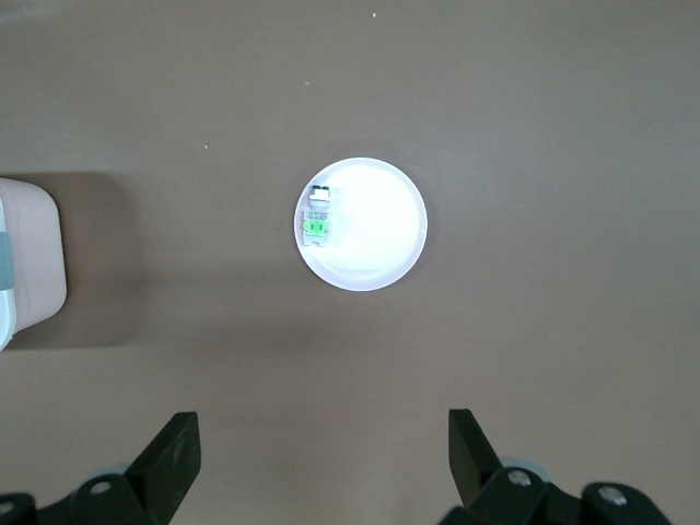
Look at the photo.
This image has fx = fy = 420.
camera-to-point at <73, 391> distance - 0.637 m.
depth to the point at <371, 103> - 0.584 m.
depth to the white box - 0.516 m.
